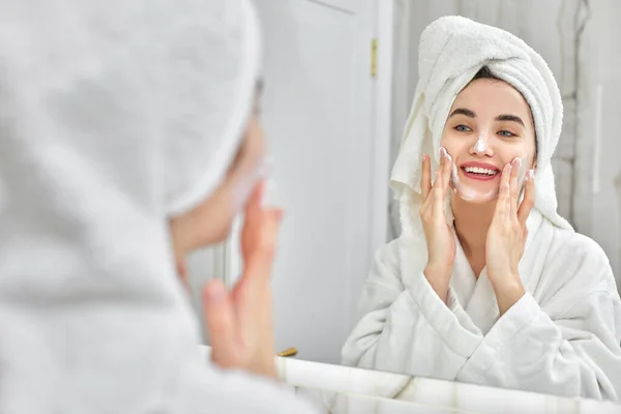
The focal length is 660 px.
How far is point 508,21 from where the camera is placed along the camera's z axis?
0.89 m

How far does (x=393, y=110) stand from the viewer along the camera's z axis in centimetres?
95

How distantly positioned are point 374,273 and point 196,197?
43 centimetres

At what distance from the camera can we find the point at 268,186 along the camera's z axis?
769mm

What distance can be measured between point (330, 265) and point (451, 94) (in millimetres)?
303

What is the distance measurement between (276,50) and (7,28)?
1.24ft

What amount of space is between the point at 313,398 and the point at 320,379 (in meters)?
0.03

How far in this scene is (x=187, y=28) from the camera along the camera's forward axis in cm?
59

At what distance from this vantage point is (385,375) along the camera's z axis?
37.9 inches

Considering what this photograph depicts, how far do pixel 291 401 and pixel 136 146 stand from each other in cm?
27

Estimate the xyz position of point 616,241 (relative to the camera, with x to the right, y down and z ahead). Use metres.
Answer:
(0.39, 0.04, 0.85)

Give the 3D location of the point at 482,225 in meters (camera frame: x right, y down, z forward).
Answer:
(0.23, 0.02, 0.90)

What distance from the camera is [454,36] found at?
2.97 ft

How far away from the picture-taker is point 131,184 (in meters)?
0.57

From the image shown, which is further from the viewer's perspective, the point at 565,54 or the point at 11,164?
the point at 565,54

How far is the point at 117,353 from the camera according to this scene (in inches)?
21.8

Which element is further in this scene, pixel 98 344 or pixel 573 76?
pixel 573 76

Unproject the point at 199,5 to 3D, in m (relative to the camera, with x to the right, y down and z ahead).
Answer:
(-0.10, -0.18, 0.60)

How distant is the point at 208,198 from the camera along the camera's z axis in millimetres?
631

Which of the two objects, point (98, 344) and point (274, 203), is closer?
point (98, 344)

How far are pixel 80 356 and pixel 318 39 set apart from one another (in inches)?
23.1
